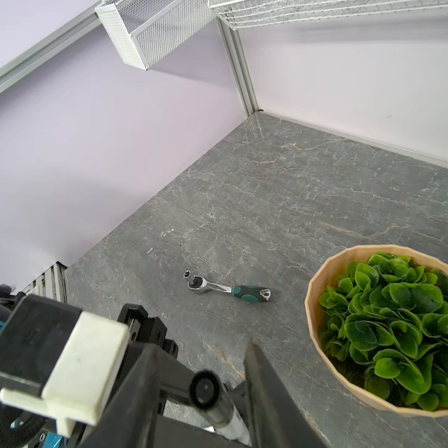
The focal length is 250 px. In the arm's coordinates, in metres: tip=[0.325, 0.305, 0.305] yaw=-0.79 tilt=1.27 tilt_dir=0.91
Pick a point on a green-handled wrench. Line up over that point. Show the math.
Green-handled wrench: pixel (253, 294)
Spot straight below the gripper: (222, 377)
Offset right in the picture ≈ -0.028 m, after correcting for the viewing angle (in raw pixels, the point is right of the landing spot)
Offset up in the picture ≈ 0.163 m
Picture right, in the arm's axes = (cos(yaw), sin(yaw)) = (cos(-0.79), sin(-0.79)) = (0.704, -0.710)
Picture up, in the arm's axes = (-sin(yaw), cos(yaw)) = (0.710, 0.704)
Move = offset right × picture right + offset up × picture up = -0.028 × (0.704, -0.710) + 0.163 × (0.710, 0.704) = (0.096, 0.135) m
Target = tip + move = (0.325, 0.305) + (0.096, 0.135) = (0.421, 0.440) m
Distance to move = √(0.096² + 0.135²) = 0.166 m
Lined up to begin with (within 0.02 m)? 0.166 ≥ 0.02, so no
